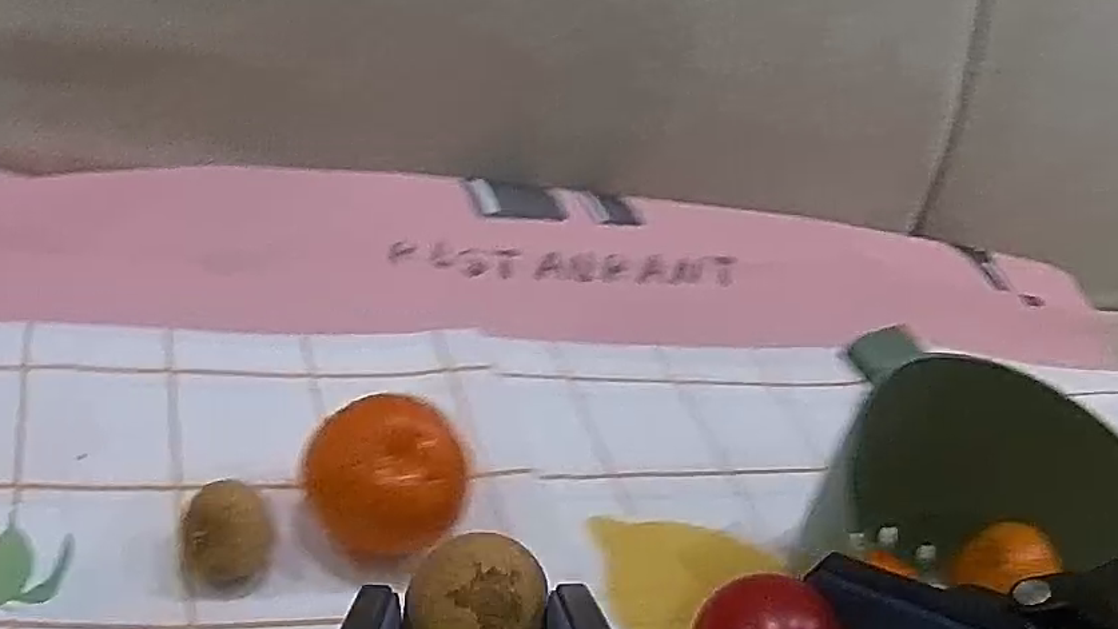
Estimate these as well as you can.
check: width of the small kiwi near (223, 521) < 5 cm? Return a boolean.
True

the depth at the tomato near (780, 624) (centimetres)? No need to be exact. Tell me briefly.
The camera depth at the tomato near (780, 624) is 17 cm.

Could you tell me how far apart the tomato near (780, 624) and the small kiwi near (223, 521) really are (centimetres)? No need to be exact. Answer in a sentence.
The distance from the tomato near (780, 624) to the small kiwi near (223, 521) is 15 cm.

